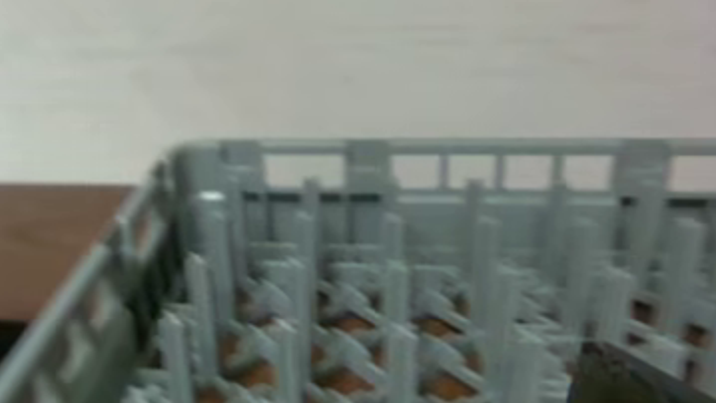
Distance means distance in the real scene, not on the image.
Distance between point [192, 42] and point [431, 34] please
215 mm.

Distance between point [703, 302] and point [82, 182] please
539 mm.

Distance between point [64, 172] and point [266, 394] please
399 mm.

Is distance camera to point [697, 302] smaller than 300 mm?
No.

